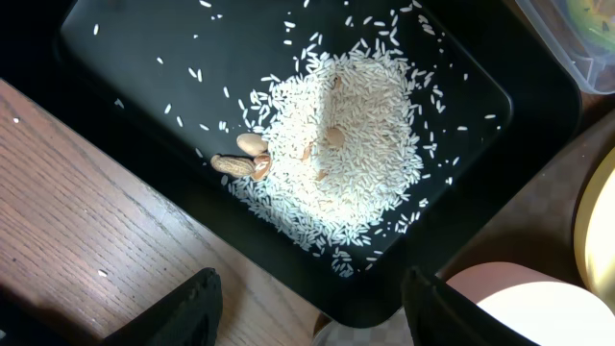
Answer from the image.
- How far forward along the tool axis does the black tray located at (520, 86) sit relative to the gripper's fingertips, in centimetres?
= 12
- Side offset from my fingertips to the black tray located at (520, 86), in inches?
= right 5
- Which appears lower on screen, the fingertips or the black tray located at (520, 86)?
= the fingertips
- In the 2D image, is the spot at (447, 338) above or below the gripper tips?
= below
